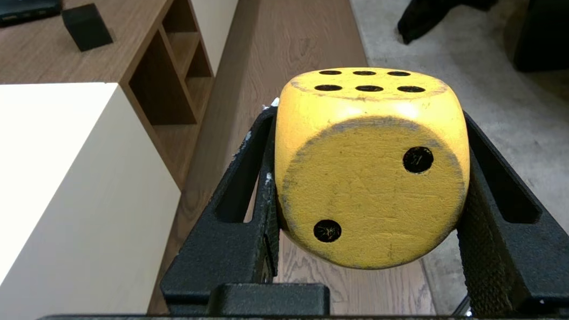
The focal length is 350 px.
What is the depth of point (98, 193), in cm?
44.6
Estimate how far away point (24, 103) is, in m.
0.460
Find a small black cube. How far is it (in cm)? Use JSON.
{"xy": [83, 22], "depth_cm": 50.9}
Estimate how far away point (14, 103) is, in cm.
46.0
